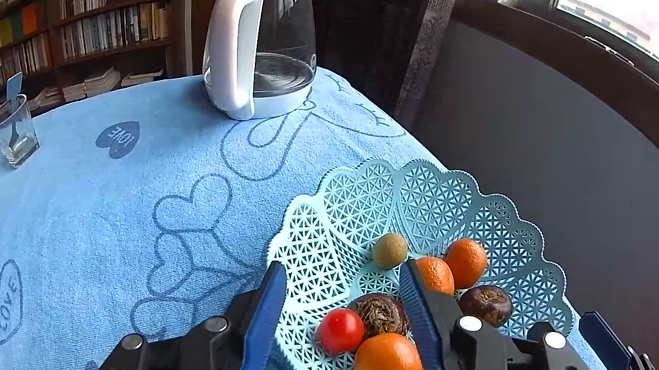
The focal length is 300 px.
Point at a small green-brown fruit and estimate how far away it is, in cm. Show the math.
Position in the image: (390, 250)
Opposite edges: (373, 262), (405, 240)
Size in the image = √((405 − 373)² + (262 − 240)²) = 39 px
True size ≈ 2.9 cm
Depth = focal length × true size / size in the image = 300 × 2.9 / 39 = 22.3 cm
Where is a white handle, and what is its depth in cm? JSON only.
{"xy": [224, 46], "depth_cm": 23.1}
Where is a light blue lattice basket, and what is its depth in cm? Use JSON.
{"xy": [346, 206], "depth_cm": 22.3}
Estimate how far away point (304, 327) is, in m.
0.15
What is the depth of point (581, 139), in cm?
51.8
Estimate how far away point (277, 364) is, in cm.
15.5
